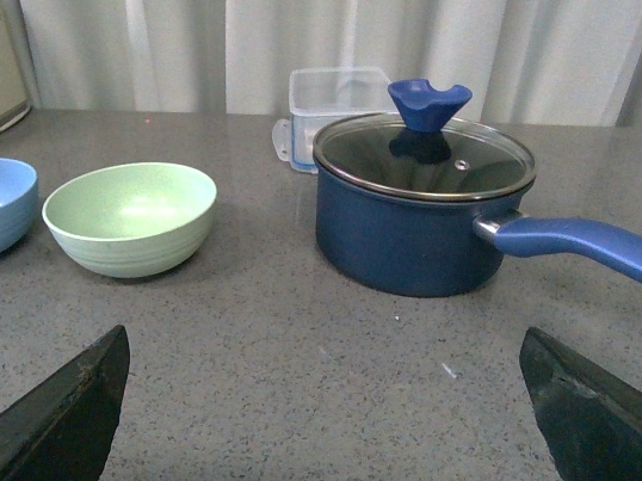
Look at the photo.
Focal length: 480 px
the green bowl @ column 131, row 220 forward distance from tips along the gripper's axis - 29.8 centimetres
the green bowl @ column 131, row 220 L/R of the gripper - left
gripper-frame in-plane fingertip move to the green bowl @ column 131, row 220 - 14.0 centimetres left, 13.4 centimetres down
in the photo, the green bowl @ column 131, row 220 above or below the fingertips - above
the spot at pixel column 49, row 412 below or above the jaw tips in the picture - below
